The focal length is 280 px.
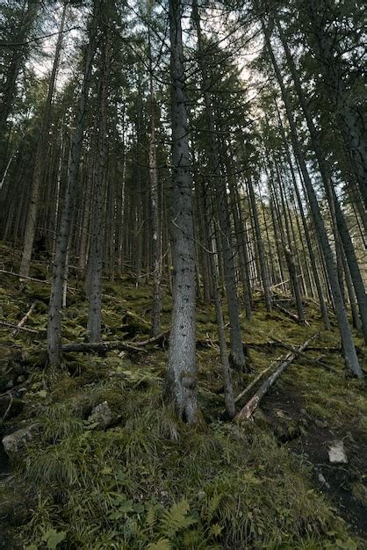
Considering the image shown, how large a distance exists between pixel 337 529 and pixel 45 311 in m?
8.57

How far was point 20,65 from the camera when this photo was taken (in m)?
12.2

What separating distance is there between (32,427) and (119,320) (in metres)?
6.14

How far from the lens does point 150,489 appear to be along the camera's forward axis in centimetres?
305

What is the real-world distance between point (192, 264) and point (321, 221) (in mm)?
6631

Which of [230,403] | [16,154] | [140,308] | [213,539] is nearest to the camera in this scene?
[213,539]

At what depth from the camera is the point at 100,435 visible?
3.51 m

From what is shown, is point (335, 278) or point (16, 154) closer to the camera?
point (335, 278)

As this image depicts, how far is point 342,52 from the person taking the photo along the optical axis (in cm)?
534

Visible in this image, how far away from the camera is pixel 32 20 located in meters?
8.01

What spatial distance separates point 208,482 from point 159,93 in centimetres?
1308

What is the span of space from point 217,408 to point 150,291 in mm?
10727

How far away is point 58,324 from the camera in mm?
5230

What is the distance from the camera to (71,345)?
6.03 metres

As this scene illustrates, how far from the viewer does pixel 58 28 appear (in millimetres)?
7496

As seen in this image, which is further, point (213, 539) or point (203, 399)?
point (203, 399)

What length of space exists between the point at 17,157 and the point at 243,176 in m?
20.5

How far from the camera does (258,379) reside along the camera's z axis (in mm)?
7027

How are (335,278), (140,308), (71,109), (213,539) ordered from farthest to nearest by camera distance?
(71,109)
(140,308)
(335,278)
(213,539)

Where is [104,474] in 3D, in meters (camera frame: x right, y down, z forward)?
(-0.86, 2.17, 3.07)

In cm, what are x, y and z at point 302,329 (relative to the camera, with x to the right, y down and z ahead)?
(603, 278, 1427)

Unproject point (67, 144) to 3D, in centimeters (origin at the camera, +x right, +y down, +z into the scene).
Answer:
(-784, -878, 1895)
